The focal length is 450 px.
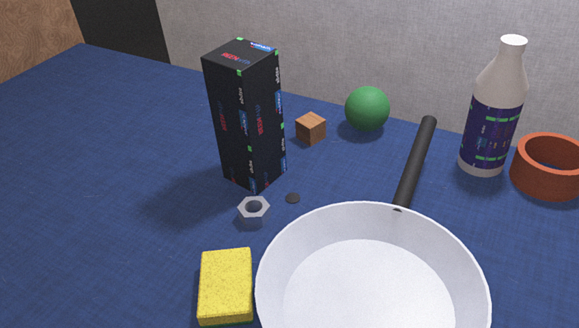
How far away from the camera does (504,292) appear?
50.5 centimetres

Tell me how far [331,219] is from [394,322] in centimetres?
14.2

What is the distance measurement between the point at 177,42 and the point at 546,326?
1.193m

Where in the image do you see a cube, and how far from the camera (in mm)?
(311, 128), 707 mm

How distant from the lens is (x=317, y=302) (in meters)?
0.504

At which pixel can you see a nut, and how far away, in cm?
[252, 206], 61.9 cm

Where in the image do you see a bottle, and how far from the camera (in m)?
(495, 110), 0.581 m

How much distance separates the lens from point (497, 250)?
1.804 ft

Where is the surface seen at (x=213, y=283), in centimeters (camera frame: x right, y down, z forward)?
(-8.5, 13.3, 50.6)

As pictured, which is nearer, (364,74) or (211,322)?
(211,322)

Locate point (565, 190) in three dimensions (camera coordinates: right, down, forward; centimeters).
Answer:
(36.2, 3.5, 59.3)

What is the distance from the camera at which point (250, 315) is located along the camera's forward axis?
0.480 m

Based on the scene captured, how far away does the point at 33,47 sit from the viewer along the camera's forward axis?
0.995 metres

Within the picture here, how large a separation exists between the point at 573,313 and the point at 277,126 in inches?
16.05

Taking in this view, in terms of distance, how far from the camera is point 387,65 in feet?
3.456

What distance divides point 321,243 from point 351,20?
25.25 inches

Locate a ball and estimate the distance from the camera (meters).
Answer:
[366, 108], 0.701 meters

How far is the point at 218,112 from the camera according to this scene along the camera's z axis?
0.596 meters

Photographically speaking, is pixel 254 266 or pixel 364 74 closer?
pixel 254 266

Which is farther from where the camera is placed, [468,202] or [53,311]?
[468,202]

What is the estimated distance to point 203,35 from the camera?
4.207 ft
